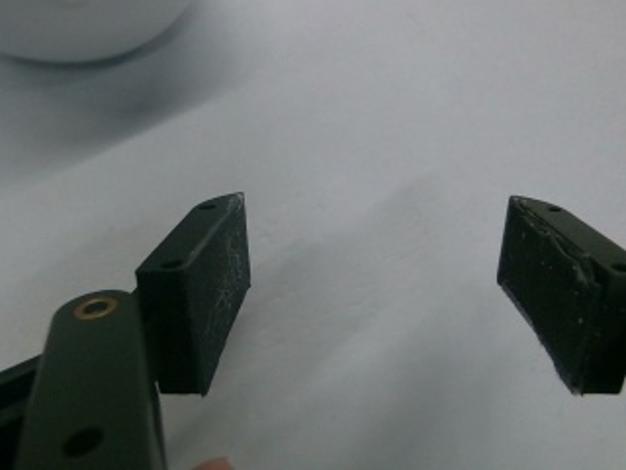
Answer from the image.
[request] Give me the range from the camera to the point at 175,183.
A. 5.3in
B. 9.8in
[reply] A. 5.3in
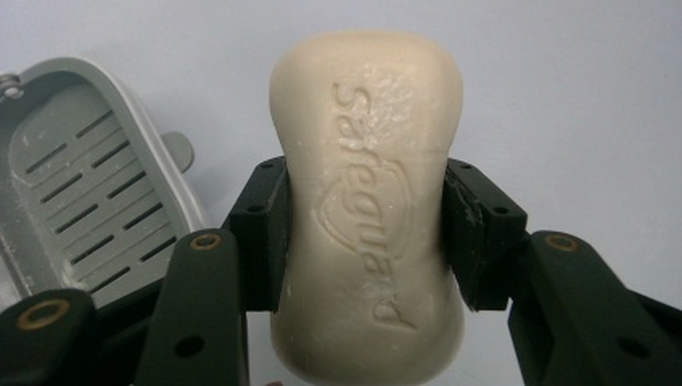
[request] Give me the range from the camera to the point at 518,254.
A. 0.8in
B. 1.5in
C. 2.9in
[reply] C. 2.9in
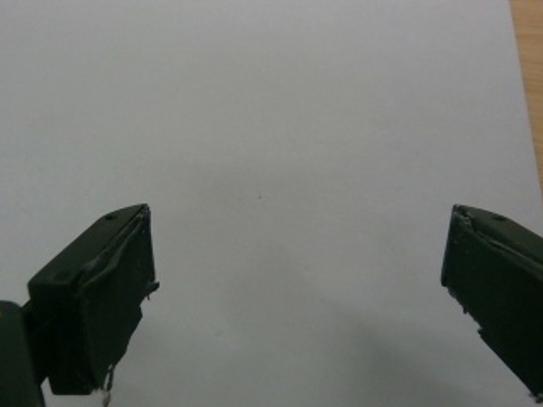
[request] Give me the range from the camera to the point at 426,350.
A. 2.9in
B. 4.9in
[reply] B. 4.9in
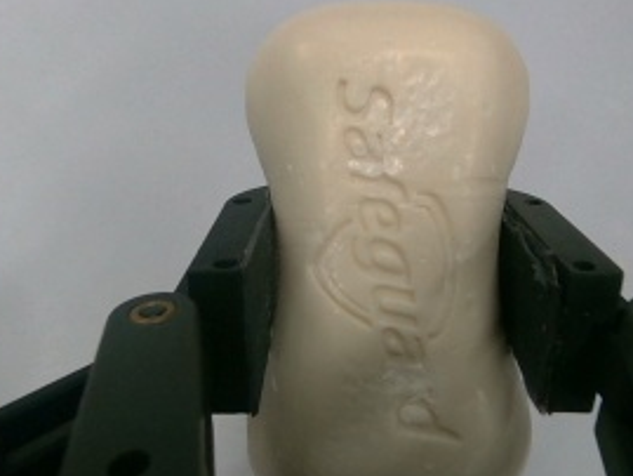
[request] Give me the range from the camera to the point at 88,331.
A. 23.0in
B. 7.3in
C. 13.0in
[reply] B. 7.3in
